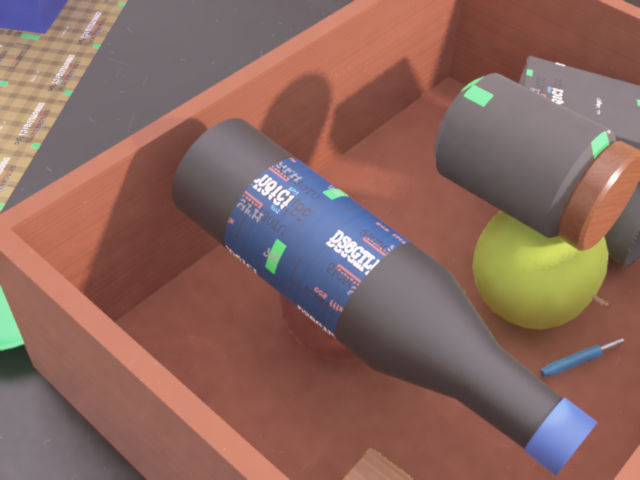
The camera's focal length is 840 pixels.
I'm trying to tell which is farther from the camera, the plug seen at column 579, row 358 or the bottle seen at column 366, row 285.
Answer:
the plug
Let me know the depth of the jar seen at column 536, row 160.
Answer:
16.6 inches
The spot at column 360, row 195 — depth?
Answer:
23.2 inches
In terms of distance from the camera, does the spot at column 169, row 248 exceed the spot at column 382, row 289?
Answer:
yes
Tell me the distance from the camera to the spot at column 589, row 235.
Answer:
16.9 inches
